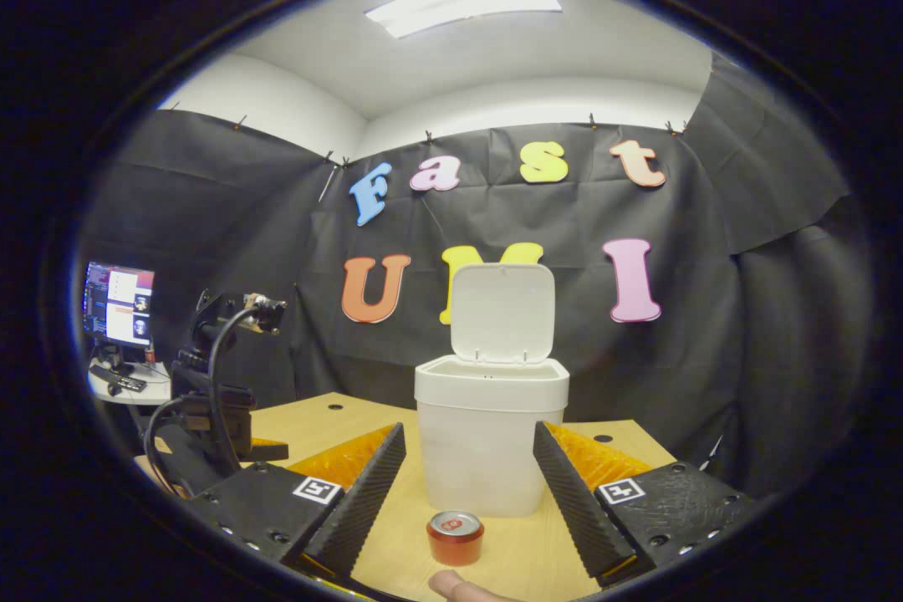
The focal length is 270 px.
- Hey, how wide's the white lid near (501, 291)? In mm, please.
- Around 193 mm
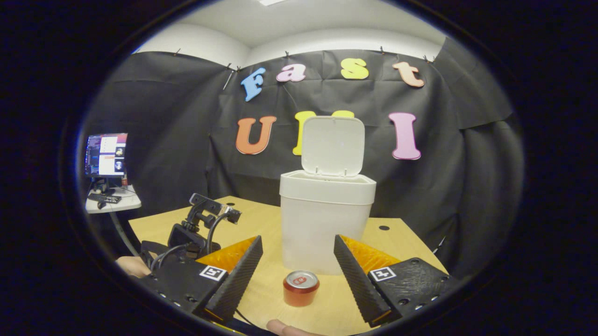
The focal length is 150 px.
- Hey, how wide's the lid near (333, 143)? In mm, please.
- Around 196 mm
